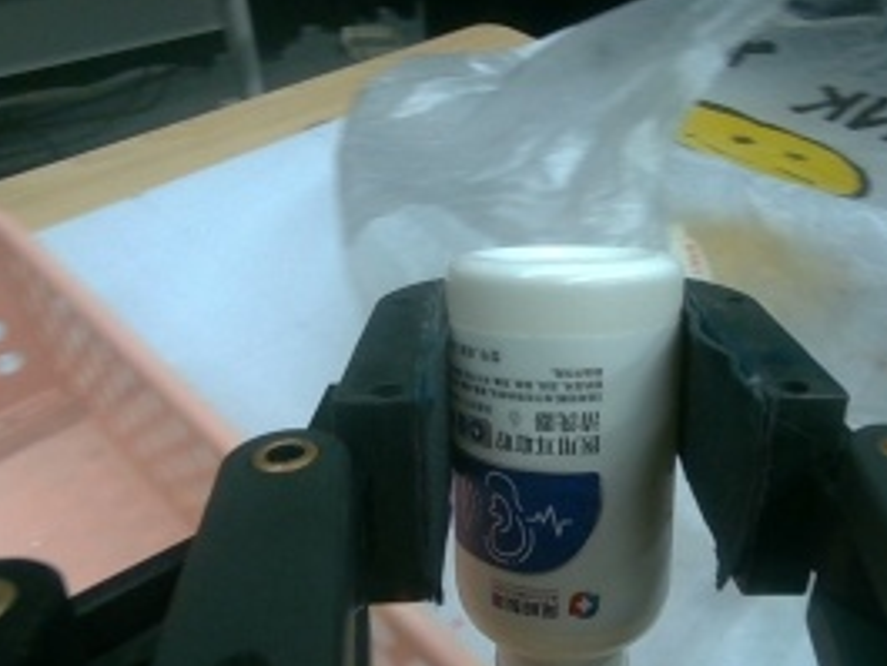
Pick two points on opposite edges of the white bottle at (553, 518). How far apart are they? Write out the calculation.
Physical span ≈ 2.9 cm
Edge pixels: (456, 518), (671, 518)
Apparent span = 671 − 456 = 215 px
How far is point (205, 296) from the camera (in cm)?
35.2
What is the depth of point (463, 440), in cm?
9.4
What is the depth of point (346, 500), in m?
0.069
